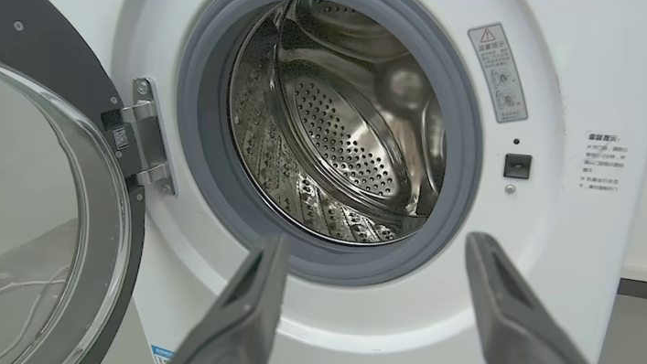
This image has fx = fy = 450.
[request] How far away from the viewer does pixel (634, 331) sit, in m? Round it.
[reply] approximately 0.82 meters
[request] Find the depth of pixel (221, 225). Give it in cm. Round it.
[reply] approximately 57 centimeters
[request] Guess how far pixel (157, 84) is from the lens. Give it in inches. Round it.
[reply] approximately 21 inches
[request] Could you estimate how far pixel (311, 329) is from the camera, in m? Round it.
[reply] approximately 0.56 meters
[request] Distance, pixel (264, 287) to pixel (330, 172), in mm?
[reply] approximately 771 millimeters
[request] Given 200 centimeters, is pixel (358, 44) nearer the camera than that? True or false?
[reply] true
